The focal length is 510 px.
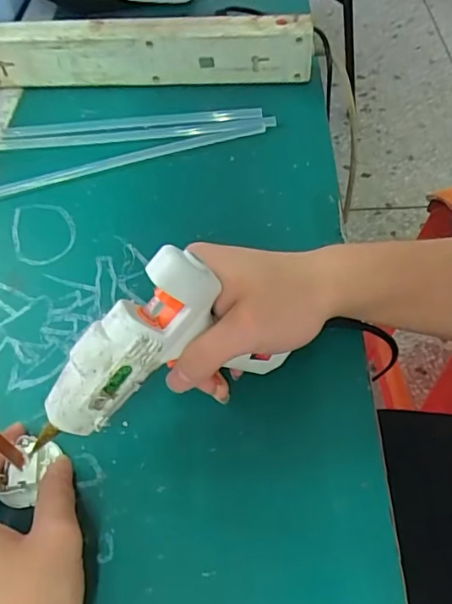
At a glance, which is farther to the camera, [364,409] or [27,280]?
[27,280]

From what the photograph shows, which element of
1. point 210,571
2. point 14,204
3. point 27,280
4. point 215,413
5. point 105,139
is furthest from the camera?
point 105,139

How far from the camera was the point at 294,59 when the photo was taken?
0.497 metres

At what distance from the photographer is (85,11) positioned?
643 mm

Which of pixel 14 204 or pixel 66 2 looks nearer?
pixel 14 204

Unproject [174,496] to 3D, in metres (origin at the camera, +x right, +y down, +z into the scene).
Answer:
(-0.028, 0.107, 0.278)

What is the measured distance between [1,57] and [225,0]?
1.042 ft

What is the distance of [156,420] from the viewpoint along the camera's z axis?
0.303m

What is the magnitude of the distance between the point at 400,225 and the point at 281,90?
103.9cm

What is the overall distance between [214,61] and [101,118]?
0.120 meters

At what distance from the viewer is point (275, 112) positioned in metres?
0.477

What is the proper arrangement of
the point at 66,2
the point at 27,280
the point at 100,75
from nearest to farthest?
1. the point at 27,280
2. the point at 100,75
3. the point at 66,2

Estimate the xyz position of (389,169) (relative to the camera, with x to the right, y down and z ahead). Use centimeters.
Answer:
(51.1, -41.2, 161.4)

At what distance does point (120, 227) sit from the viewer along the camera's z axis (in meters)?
0.408

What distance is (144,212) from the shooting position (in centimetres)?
42.0

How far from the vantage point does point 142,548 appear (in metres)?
0.263

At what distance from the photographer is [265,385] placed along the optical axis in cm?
31.1

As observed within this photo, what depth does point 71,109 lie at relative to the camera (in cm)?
51.2

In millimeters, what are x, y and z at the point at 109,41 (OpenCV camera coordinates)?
(-111, -247, 506)

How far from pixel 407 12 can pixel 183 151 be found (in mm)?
2467

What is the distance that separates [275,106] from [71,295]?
261 mm

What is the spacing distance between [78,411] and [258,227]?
0.209 m

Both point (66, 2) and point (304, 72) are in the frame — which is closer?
point (304, 72)
